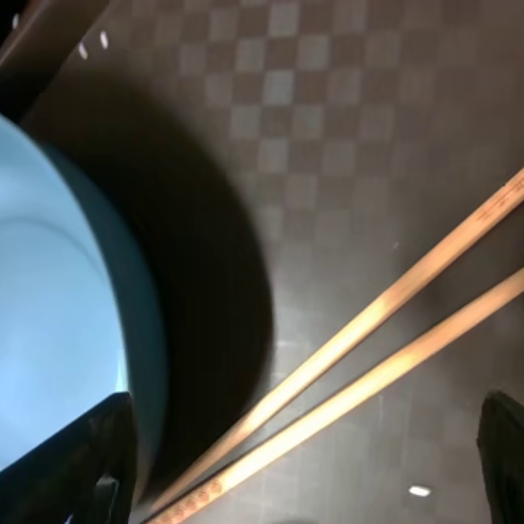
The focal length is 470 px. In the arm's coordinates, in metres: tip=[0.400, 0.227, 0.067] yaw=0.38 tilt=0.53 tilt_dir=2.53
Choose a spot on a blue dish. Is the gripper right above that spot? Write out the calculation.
Blue dish: pixel (9, 329)
Where the gripper would land: (378, 362)
Gap right in the picture ≈ -0.170 m
Gap up in the picture ≈ 0.003 m
Picture right, in the arm's axes = (cos(yaw), sin(yaw)) = (cos(0.38), sin(0.38)) = (0.929, 0.371)
Picture up, in the arm's axes = (-sin(yaw), cos(yaw)) = (-0.371, 0.929)
Move = gap right · picture right + gap up · picture up = -0.170 · (0.929, 0.371) + 0.003 · (-0.371, 0.929) = (-0.159, -0.060) m
New position = tip + move = (0.400, 0.227) + (-0.159, -0.060) = (0.241, 0.167) m
Distance to move = √((-0.159)² + (-0.060)²) = 0.170 m
Lined up (within 0.02 m)? 0.170 ≥ 0.02, so no
